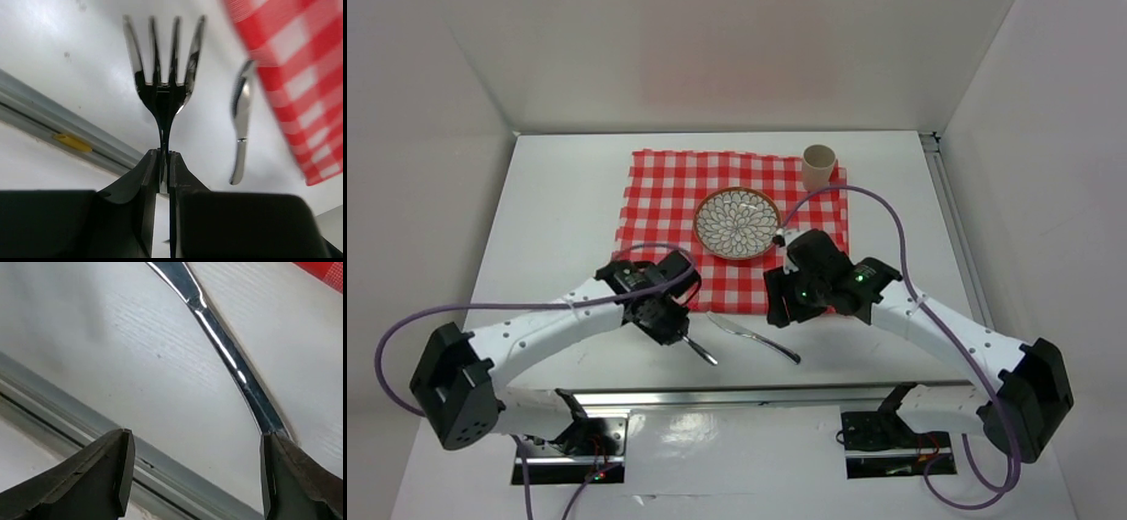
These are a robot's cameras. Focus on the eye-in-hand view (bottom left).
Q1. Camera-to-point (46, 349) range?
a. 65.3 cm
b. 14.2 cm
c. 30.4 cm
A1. c. 30.4 cm

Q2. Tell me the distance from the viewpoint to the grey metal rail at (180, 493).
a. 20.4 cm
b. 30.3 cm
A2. b. 30.3 cm

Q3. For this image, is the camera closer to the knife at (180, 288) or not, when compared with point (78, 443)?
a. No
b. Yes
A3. b. Yes

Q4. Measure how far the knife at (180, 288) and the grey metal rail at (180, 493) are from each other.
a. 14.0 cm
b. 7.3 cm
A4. a. 14.0 cm

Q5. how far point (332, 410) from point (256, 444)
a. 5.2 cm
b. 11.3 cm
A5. a. 5.2 cm

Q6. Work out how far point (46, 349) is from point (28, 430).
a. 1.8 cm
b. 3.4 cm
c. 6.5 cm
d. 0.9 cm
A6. c. 6.5 cm

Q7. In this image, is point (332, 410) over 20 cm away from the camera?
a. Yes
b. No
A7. a. Yes

